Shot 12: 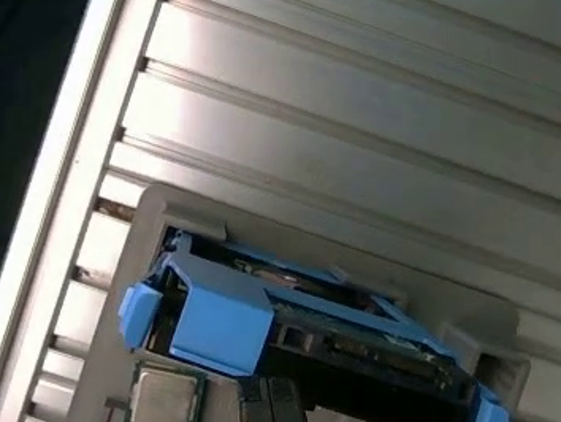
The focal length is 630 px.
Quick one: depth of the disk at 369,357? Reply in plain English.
About 19.8cm from the camera.

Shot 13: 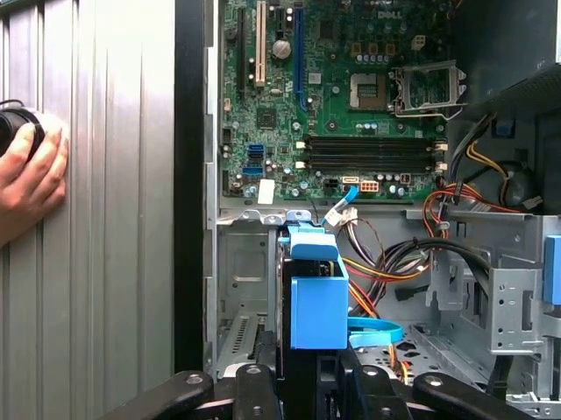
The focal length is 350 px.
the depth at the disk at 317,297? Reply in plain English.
That's 12.2cm.

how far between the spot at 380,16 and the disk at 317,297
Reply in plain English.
Looks like 36.1cm.

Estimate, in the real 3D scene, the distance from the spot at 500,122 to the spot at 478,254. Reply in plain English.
The distance is about 17.4cm.

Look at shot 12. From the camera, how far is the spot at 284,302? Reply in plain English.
Its depth is about 21.8cm.

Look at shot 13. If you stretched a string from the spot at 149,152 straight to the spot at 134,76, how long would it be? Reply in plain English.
My estimate is 8.9cm.

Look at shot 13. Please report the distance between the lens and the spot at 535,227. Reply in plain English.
It's roughly 24.4cm from the lens.

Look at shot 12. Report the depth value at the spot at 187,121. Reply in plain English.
Close to 33.5cm.

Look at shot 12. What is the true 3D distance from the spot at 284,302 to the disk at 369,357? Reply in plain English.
About 3.6cm, straight-line.

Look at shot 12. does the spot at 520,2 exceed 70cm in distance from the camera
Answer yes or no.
No

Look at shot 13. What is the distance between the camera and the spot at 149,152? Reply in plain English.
Approximately 39.6cm.

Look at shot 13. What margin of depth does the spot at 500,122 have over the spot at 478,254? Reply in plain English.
by 7.9cm

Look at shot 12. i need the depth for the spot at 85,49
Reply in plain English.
About 32.4cm.

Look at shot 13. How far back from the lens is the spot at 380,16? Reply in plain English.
It's roughly 37.1cm from the lens.

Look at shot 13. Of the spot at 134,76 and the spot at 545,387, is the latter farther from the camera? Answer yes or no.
No

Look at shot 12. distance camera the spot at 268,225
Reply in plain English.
It's 34.2cm away.

